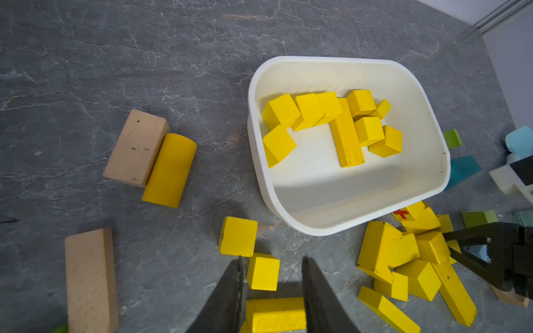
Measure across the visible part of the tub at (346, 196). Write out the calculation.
Real size ≈ 16.3 cm
Edges: (313, 56), (372, 219)
Size in pixels = √((372 - 313)² + (219 - 56)²) = 173 px
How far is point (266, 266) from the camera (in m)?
0.17
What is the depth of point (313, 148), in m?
0.25
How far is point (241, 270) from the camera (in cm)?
8.8
